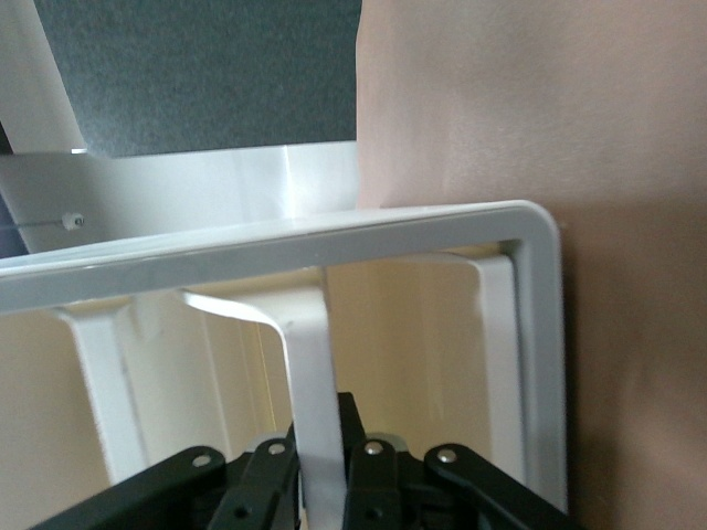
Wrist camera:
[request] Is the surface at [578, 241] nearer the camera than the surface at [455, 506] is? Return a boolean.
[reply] False
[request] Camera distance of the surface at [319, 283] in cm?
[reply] It's about 13.5 cm away.
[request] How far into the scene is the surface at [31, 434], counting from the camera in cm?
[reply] It's roughly 18.3 cm from the lens.
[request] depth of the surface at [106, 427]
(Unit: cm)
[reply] Maybe 13.8 cm.
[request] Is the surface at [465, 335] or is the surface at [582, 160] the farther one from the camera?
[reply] The surface at [465, 335] sits farther back.
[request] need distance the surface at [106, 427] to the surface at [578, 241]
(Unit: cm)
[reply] Roughly 16.9 cm in a straight line.
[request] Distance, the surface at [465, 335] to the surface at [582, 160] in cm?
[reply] 7.7 cm
